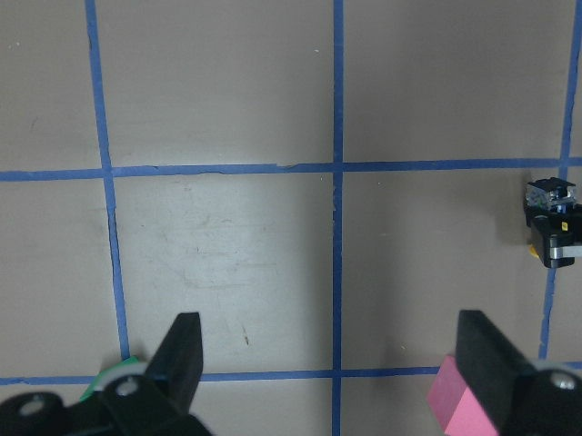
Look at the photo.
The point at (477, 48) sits 42.0 cm from the camera.
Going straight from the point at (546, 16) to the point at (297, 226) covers 32.3 cm.
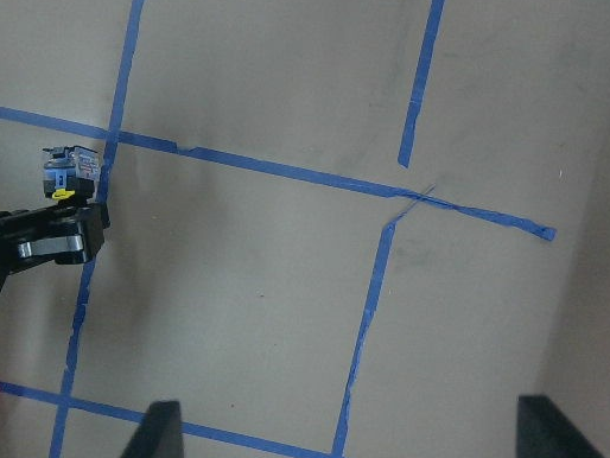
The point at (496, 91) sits 44.6 cm from the camera.
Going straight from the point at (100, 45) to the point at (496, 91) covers 33.0 cm.
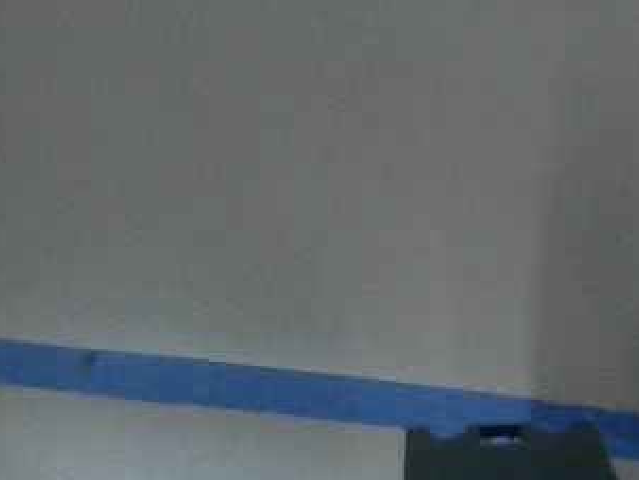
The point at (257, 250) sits 20.9 cm from the camera.
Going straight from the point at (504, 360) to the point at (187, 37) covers 9.4 cm.
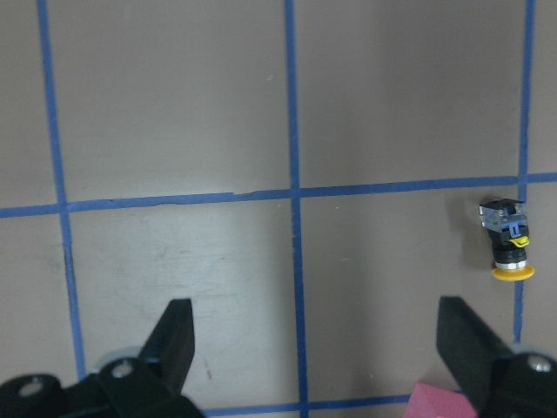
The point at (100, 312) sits 43.1 cm from the camera.
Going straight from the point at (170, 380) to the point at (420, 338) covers 39.1 cm.
